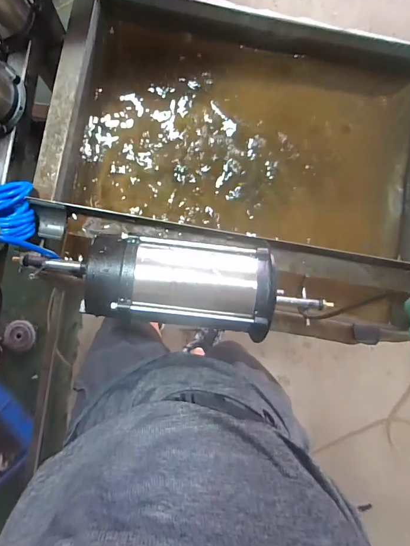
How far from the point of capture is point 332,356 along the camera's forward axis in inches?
58.16

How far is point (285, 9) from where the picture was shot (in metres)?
1.312

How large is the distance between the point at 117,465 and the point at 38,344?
3.748ft

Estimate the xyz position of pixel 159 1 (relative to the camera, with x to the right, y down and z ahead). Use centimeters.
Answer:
(-8.9, -53.1, 57.4)

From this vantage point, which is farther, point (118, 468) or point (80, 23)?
point (80, 23)

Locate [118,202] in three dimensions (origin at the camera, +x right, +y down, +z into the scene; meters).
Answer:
(-0.183, -0.152, 0.672)

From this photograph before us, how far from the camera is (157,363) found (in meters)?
0.559

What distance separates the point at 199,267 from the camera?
0.452 meters

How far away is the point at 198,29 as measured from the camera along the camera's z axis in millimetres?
632

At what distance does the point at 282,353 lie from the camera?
1.426 metres

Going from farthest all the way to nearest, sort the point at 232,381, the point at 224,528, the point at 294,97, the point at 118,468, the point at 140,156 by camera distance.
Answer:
the point at 294,97
the point at 140,156
the point at 232,381
the point at 118,468
the point at 224,528

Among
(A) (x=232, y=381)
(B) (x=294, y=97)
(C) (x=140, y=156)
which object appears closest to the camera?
(A) (x=232, y=381)

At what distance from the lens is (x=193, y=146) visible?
66.5 centimetres

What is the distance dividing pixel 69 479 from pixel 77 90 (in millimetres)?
583

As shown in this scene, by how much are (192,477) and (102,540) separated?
105 millimetres

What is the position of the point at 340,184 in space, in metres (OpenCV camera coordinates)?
(0.317, -0.216, 0.794)

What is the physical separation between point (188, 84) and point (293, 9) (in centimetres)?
108.1

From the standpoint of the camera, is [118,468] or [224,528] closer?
[224,528]

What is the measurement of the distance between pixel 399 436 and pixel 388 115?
0.674m

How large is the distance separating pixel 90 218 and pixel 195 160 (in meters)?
0.249

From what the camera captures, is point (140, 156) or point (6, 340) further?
point (6, 340)

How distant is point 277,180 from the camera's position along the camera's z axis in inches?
29.89

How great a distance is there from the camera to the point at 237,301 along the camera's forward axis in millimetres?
455
